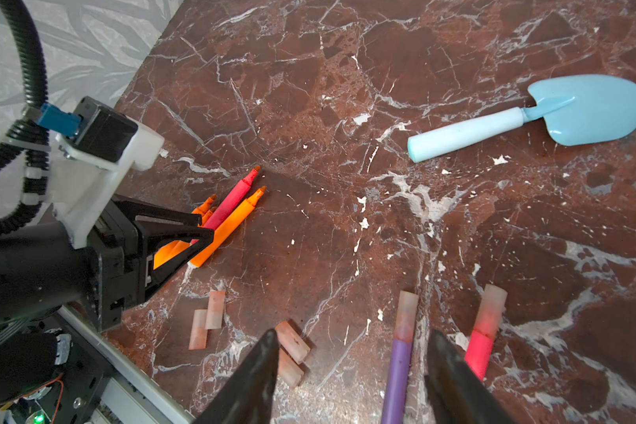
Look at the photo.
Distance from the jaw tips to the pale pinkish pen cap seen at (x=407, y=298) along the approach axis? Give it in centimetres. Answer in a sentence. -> Depth-wise, along the approach, the pale pinkish pen cap seen at (x=407, y=298) lies in front of the fingers by 10.1 cm.
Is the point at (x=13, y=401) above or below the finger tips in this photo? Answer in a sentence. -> The point at (x=13, y=401) appears below the finger tips in the photo.
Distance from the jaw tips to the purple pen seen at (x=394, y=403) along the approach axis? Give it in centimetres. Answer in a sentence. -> Depth-wise, along the approach, the purple pen seen at (x=394, y=403) lies in front of the fingers by 5.0 cm.
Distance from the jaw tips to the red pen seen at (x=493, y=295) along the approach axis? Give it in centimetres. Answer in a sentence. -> Depth-wise, along the approach, the red pen seen at (x=493, y=295) lies in front of the fingers by 8.7 cm.
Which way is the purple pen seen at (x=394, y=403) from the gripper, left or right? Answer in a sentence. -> In this image, the purple pen seen at (x=394, y=403) sits on the gripper's right.
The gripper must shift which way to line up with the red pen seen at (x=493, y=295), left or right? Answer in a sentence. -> In the photo, the red pen seen at (x=493, y=295) is found to the right of the gripper.
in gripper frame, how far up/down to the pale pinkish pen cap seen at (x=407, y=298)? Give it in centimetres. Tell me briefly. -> You'd move 9.1 cm down.
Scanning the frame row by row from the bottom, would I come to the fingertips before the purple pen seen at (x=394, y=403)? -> No.
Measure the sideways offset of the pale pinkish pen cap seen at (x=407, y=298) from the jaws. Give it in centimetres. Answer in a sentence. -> I need to move sideways to line up with the pale pinkish pen cap seen at (x=407, y=298), and the move is 5.2 cm right.
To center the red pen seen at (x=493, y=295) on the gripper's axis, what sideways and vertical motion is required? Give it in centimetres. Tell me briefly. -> Go 11.5 cm right and 7.4 cm down.
